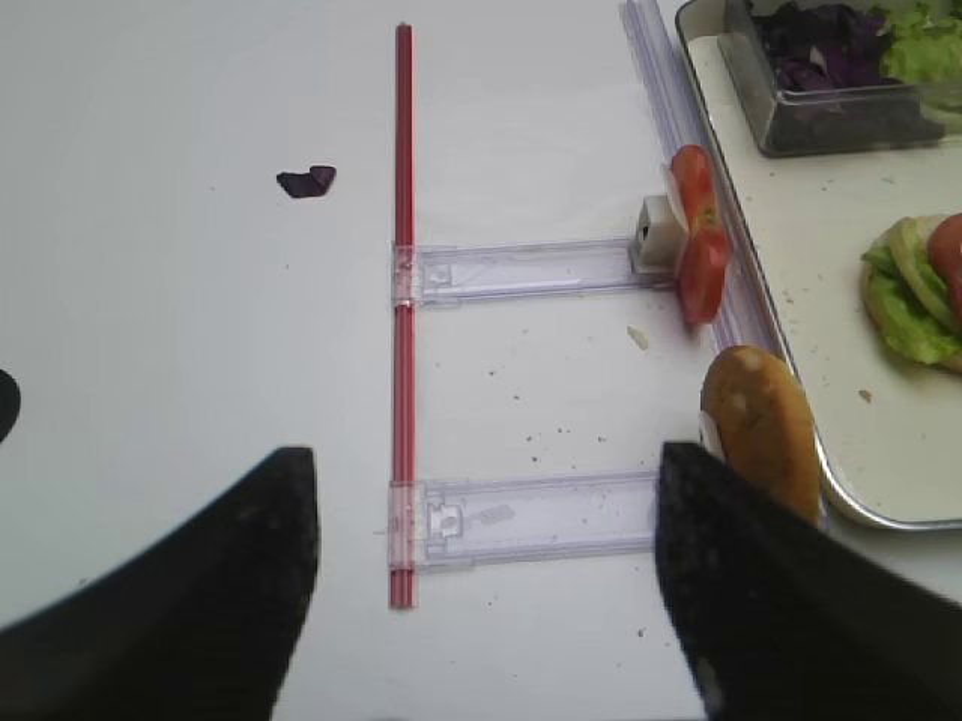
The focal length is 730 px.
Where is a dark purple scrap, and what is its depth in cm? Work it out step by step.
Pixel: (311, 184)
Edges: (280, 185), (333, 179)
Apparent span = √((333 − 280)² + (185 − 179)²) = 53 px
Real span ≈ 3.2 cm
Distance = focal length × real span ÷ apparent span = 730 × 3.2 ÷ 53 = 44.1 cm
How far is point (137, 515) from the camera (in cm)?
34.0
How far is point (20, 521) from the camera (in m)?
0.340
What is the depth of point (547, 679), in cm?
29.6
